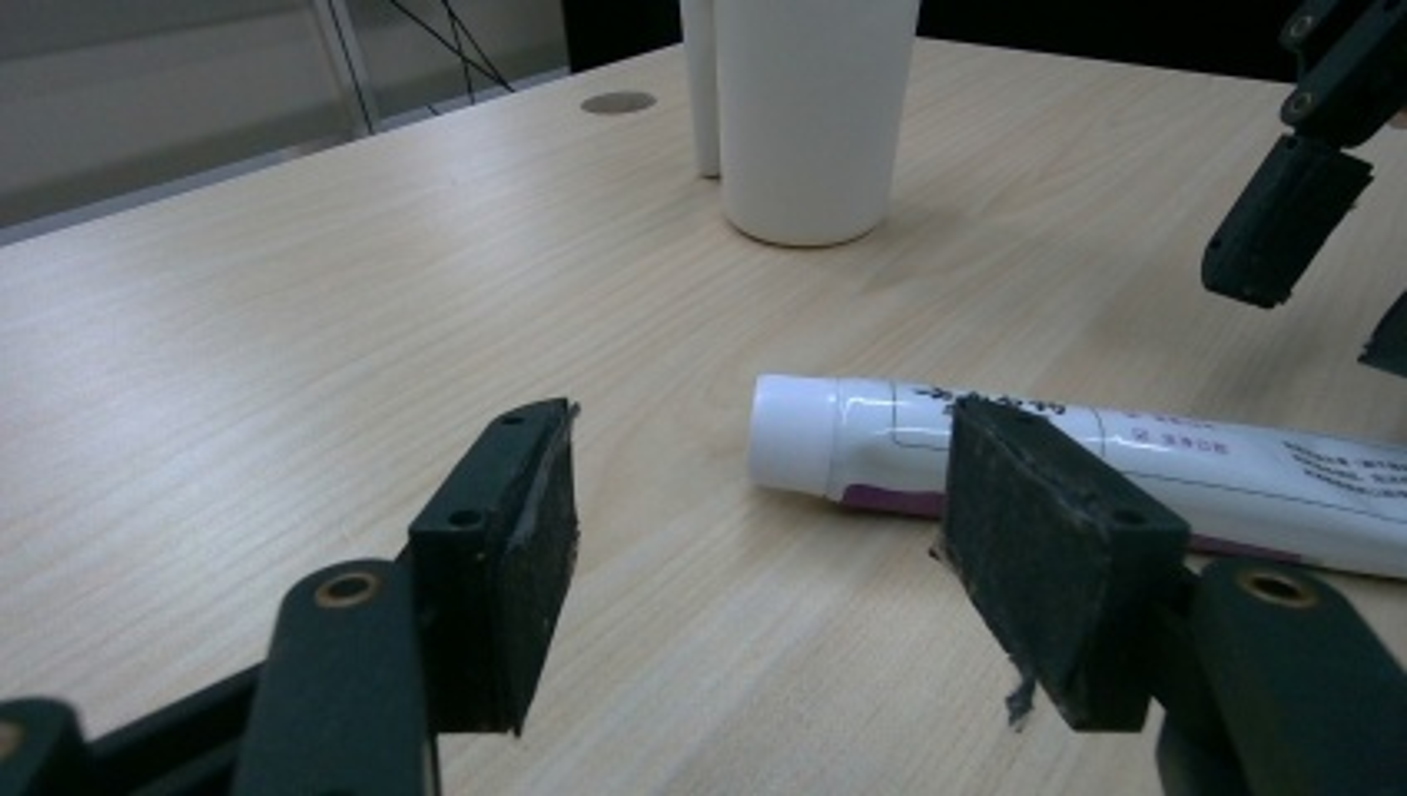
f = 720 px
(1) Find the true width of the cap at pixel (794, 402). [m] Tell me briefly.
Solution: The cap at pixel (794, 402) has a width of 0.02 metres.
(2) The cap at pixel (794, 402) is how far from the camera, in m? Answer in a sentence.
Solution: The camera sees the cap at pixel (794, 402) at a depth of 0.16 metres.
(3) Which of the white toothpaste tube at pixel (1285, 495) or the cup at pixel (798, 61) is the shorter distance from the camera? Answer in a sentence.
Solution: In the depth comparison of the white toothpaste tube at pixel (1285, 495) and the cup at pixel (798, 61), the closer one is the white toothpaste tube.
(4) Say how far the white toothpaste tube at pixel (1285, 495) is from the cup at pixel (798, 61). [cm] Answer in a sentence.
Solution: The vector from the white toothpaste tube at pixel (1285, 495) to the cup at pixel (798, 61) has a length of 18 centimetres.
